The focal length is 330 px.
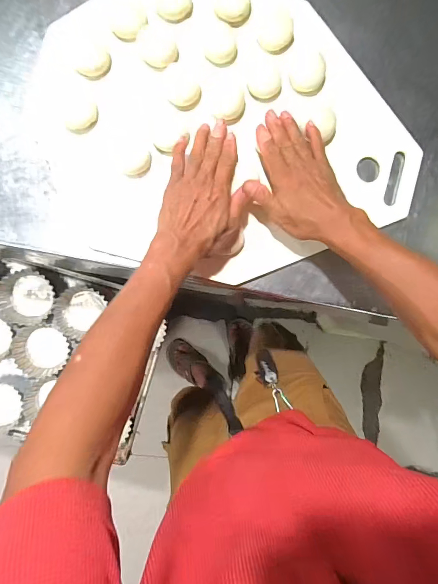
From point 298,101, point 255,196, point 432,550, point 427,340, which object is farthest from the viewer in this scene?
point 298,101

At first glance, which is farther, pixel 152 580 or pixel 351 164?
pixel 351 164

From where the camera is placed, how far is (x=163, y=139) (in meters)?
0.433

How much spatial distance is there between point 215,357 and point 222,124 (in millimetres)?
948

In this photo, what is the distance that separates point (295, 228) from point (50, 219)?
31.8 cm

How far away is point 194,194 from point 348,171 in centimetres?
23.1

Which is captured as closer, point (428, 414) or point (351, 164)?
point (351, 164)

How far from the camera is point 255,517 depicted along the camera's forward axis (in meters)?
0.293

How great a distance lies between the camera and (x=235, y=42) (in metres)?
0.439

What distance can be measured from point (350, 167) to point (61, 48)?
41.6 cm

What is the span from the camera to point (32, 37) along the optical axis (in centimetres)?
43.0

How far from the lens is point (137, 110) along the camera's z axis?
430 mm

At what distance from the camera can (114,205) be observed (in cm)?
43.7

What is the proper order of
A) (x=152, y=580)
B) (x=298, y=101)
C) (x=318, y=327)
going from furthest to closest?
(x=318, y=327) → (x=298, y=101) → (x=152, y=580)

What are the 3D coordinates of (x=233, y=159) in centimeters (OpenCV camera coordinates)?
(1.7, -16.3, 40.6)

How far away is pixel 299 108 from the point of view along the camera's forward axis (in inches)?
17.55

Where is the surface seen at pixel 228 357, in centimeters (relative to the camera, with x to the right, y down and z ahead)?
(3.4, 24.9, 125.0)

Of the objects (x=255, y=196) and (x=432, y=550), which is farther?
(x=255, y=196)

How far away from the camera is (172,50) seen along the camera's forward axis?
1.420 ft

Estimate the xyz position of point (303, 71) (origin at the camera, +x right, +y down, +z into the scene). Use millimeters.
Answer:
(115, -299, 447)

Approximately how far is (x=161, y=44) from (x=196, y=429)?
2.107 ft

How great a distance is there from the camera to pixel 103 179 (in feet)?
1.428

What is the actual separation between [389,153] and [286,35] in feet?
0.696
